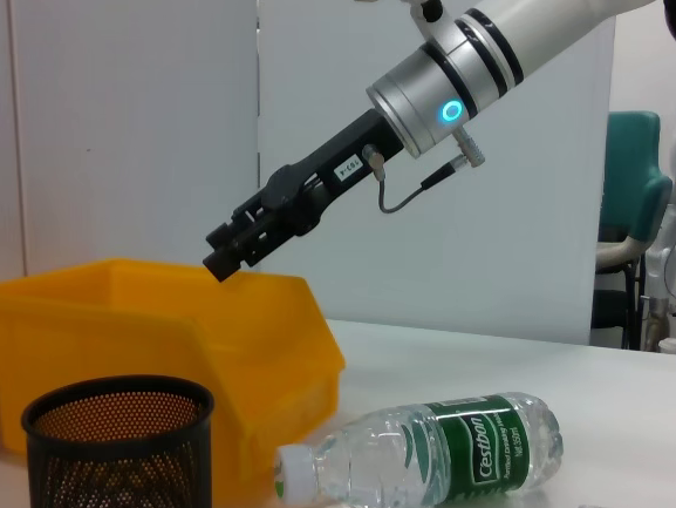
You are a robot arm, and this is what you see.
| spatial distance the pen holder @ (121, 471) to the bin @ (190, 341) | 12 cm. |
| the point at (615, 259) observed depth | 153 cm. |
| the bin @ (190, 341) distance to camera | 40 cm. |
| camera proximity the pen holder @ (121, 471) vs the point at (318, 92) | The pen holder @ (121, 471). |
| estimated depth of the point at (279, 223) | 48 cm. |
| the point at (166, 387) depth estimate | 35 cm. |
